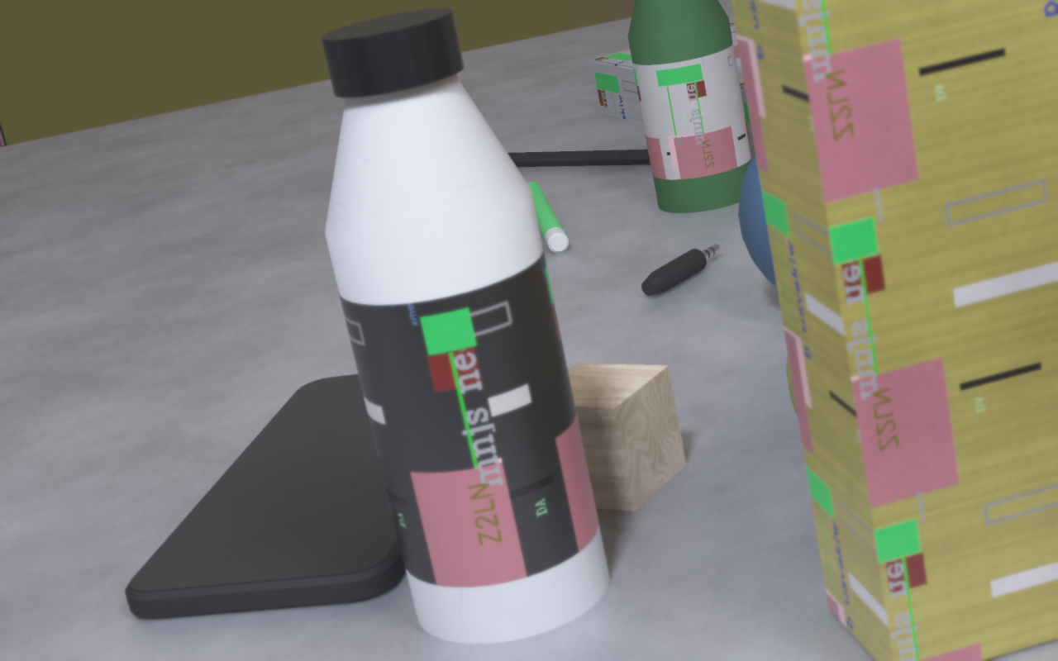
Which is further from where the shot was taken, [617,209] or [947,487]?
[617,209]

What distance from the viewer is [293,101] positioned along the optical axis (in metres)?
1.250

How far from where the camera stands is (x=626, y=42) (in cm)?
120.7

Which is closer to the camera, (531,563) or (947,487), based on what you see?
(947,487)

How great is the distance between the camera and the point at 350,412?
563 mm

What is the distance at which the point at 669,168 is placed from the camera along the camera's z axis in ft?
2.442

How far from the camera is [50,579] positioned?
503mm

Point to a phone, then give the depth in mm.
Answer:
[283, 520], 488 mm

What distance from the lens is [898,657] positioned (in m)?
0.357

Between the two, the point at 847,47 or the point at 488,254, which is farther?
the point at 488,254

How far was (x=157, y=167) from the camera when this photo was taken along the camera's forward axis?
1105 mm

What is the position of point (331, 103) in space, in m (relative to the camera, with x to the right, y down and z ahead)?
(-0.135, -0.156, 1.206)

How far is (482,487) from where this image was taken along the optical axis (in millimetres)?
400

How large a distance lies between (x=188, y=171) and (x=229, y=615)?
65.0 cm

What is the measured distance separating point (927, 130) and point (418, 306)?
4.71 inches

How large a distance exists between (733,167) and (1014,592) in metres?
0.402

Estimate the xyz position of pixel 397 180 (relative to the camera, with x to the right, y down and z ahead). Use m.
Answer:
(-0.029, -0.033, 0.383)

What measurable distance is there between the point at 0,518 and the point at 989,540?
33.2cm

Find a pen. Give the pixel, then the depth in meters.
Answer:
(548, 221), 0.746 meters
